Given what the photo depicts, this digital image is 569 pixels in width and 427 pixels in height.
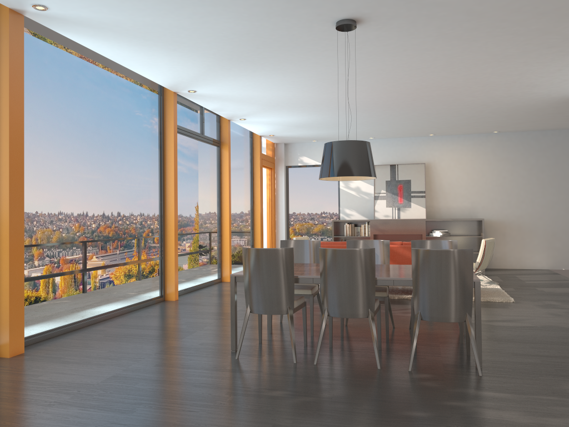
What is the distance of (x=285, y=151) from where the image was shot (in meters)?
12.8

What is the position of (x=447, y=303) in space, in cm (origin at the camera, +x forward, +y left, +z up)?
(387, -128, -74)

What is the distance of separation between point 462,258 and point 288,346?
6.03 ft

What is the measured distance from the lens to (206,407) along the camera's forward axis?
3.19 meters

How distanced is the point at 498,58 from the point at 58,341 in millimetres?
5947

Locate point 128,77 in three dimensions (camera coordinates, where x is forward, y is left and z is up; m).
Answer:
(6.63, 2.10, 1.77)

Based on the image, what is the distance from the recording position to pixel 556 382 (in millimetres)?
3606

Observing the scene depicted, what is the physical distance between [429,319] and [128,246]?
4.19m

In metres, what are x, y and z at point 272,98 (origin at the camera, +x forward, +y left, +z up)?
(7.90, 0.19, 1.78)

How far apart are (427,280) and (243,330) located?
1635 mm

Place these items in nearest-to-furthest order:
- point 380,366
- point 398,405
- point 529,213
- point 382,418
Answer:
point 382,418 < point 398,405 < point 380,366 < point 529,213

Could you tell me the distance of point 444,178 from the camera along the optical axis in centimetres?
1174

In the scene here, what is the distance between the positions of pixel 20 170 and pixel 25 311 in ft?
4.56

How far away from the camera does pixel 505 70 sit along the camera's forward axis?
6.53 metres

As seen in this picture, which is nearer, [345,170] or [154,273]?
[345,170]

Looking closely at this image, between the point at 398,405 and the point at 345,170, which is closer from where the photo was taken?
the point at 398,405

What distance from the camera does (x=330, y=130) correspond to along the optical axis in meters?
10.9

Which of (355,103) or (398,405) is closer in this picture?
(398,405)

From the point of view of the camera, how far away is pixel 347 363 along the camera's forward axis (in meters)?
4.13

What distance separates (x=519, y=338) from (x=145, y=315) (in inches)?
170

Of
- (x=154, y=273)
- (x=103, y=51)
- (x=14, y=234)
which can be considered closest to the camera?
(x=14, y=234)

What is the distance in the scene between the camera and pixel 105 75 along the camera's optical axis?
6136 millimetres

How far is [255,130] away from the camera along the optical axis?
35.4 feet
